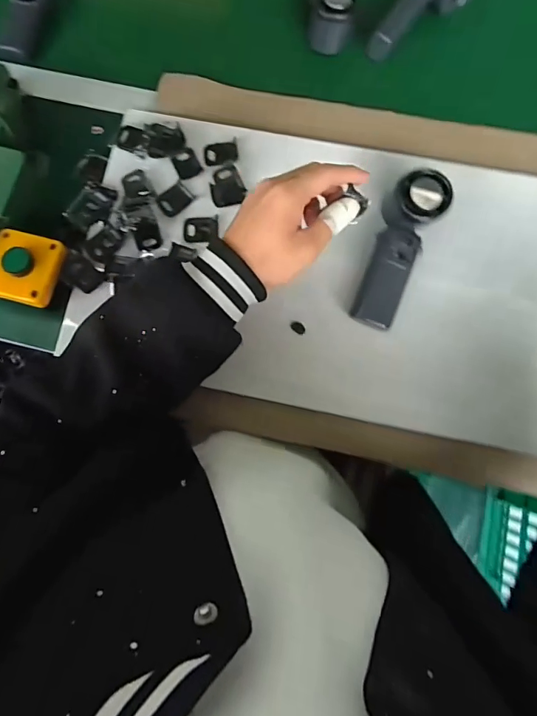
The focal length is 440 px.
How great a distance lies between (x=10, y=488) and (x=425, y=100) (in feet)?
2.540

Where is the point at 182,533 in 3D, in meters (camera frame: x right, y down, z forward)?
(-0.050, 0.091, 0.262)

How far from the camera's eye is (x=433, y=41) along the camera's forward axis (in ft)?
2.138

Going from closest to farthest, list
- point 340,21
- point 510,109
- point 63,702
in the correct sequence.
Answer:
point 63,702
point 340,21
point 510,109

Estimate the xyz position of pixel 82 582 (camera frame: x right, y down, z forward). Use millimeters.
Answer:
(-89, 100, 218)

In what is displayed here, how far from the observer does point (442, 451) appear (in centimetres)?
49.7

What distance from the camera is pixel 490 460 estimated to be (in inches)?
18.46

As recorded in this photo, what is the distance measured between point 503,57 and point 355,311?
489mm

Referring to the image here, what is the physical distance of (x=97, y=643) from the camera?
196 mm

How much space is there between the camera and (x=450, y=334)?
49.0 cm

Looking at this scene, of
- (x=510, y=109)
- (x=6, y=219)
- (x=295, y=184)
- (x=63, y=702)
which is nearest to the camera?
(x=63, y=702)

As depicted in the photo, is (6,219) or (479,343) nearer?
(6,219)

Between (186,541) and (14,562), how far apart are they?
0.085m

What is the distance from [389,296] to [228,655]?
0.353 meters

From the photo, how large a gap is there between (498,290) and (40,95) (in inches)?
22.40

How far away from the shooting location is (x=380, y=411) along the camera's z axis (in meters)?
0.528

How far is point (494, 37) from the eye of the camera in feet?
2.029

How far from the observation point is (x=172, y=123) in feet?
1.481

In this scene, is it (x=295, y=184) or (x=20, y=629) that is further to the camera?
(x=295, y=184)

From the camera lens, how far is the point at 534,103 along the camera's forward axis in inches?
24.72

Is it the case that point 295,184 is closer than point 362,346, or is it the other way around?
point 295,184

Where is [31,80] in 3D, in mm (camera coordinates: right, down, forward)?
(-288, -338, 453)

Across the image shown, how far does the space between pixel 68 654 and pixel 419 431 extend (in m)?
0.398
